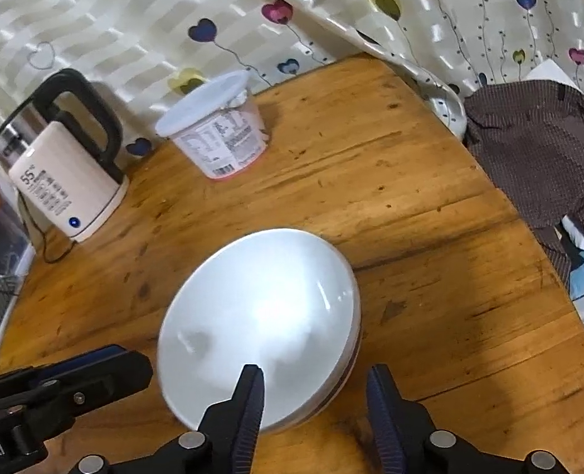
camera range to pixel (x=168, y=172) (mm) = 477
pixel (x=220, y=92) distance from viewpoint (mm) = 325
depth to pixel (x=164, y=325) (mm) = 179
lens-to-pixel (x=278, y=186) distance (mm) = 325
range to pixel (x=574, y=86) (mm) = 484
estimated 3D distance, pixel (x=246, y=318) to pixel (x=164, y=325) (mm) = 47
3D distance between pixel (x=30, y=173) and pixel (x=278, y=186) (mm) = 379
